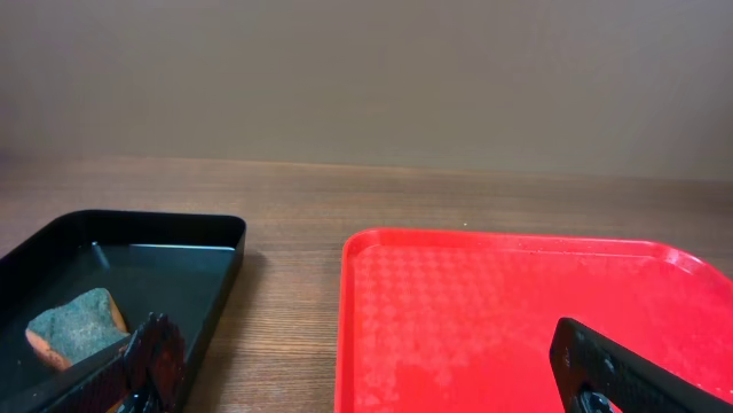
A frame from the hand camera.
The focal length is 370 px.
**How far is the sponge at (75, 325) from me, looking through this camera (cm)? Round it.**
25 cm

**In this picture, the tray at (172, 248) is left of the gripper or right?**
left

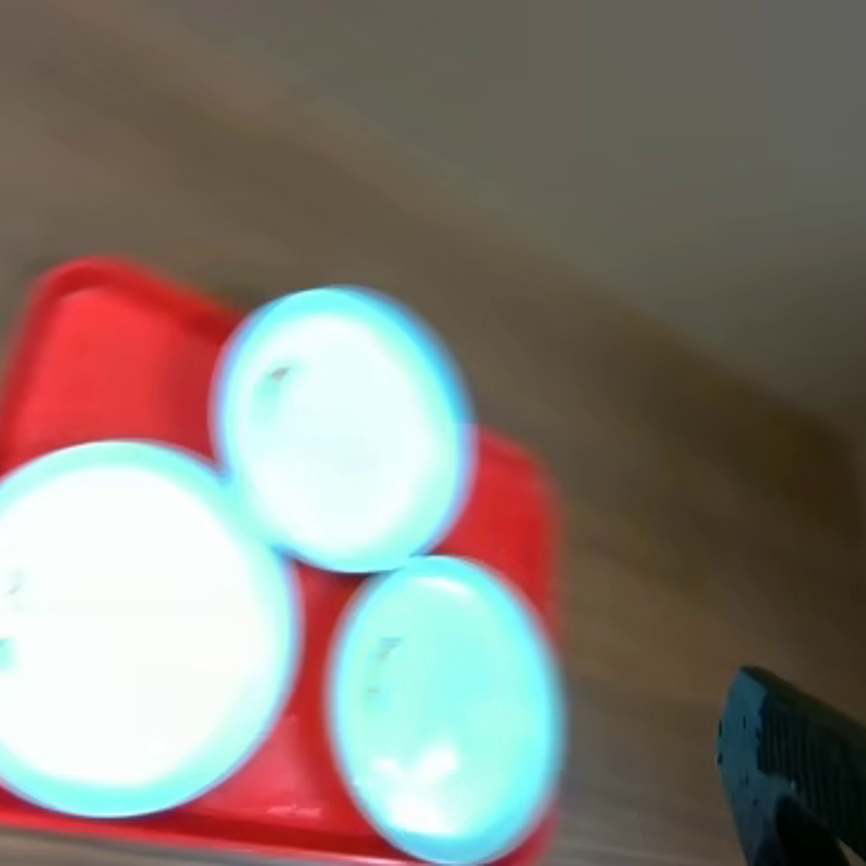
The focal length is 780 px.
**How far is the tray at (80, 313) from me, looking through this camera (cm)? Round it.**
45 cm

**In this picture, the plates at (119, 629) are left of the gripper or right?**
left

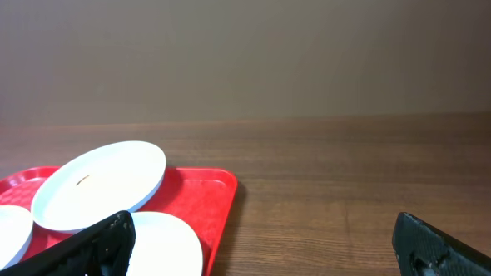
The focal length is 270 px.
**How far is the plates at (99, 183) from me, looking through this camera (cm)? Round it.**
43 cm

**In this picture, the plates are left of the gripper or right?**
left

